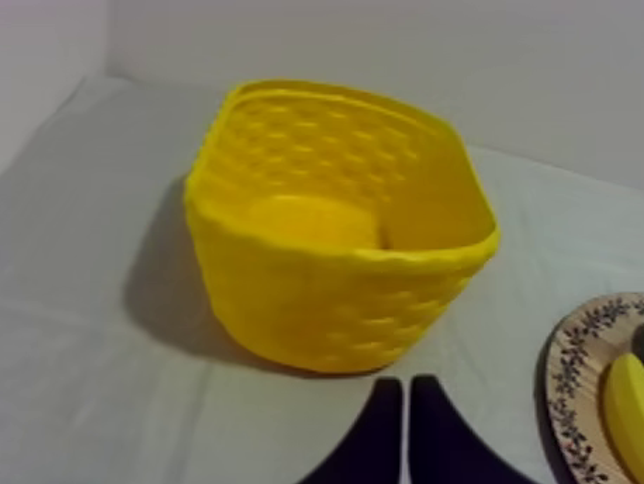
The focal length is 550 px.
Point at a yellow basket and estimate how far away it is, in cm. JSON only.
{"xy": [339, 265], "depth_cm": 27.7}
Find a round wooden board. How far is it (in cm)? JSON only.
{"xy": [605, 329], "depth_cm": 45.5}
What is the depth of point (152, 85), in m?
0.637
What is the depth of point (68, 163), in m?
0.463
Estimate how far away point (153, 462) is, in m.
0.272
